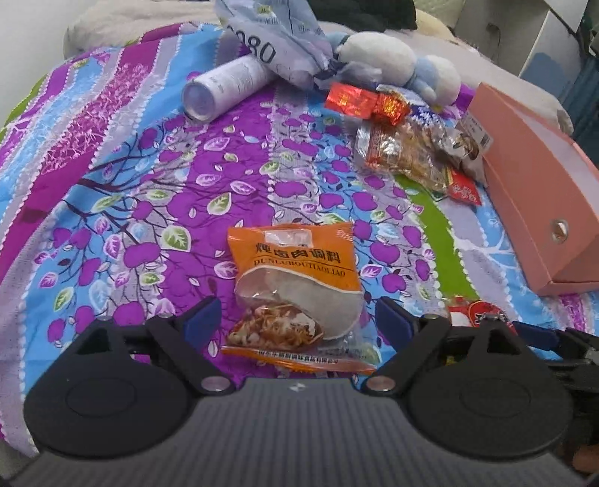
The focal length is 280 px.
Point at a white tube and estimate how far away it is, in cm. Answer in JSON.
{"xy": [217, 90], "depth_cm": 27.5}
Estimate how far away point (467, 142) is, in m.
0.305
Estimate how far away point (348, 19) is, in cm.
56.5
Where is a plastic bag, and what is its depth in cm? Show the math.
Location: (298, 288)
Opposite edges: (237, 300), (363, 297)
Size in pixels = sqrt((363 - 237)^2 + (300 - 297)^2) = 126 px
Actual size: about 7.3 cm
Distance from the camera = focal length * actual size / size in pixels = 280 * 7.3 / 126 = 16.2 cm
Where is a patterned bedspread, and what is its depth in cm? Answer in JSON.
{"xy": [121, 198], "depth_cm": 20.0}
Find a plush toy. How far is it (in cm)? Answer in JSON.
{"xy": [431, 76], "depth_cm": 38.2}
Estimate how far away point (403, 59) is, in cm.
36.5
